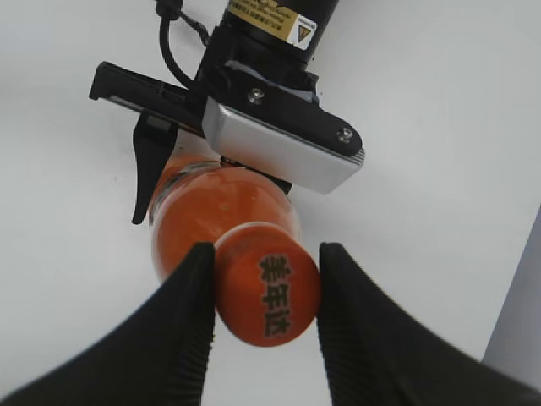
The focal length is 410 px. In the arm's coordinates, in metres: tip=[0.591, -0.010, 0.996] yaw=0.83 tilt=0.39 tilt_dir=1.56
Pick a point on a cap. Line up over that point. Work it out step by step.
Cap: at (265, 292)
Going straight down, the gripper lands at: (268, 275)
Offset right in the picture ≈ -0.006 m
Offset up in the picture ≈ 0.003 m
Picture right, in the arm's axes = (cos(yaw), sin(yaw)) = (cos(0.83), sin(0.83)) = (0.675, 0.738)
Picture up, in the arm's axes = (-sin(yaw), cos(yaw)) = (-0.738, 0.675)
Move = offset right * picture right + offset up * picture up = -0.006 * (0.675, 0.738) + 0.003 * (-0.738, 0.675) = (-0.006, -0.002) m
Goal = tip + move = (0.591, -0.010) + (-0.006, -0.002) = (0.585, -0.012) m
Length of the move = sqrt((-0.006)^2 + (-0.002)^2) = 0.006 m
Lined up before moving (within 0.02 m)? 0.006 < 0.02, so yes
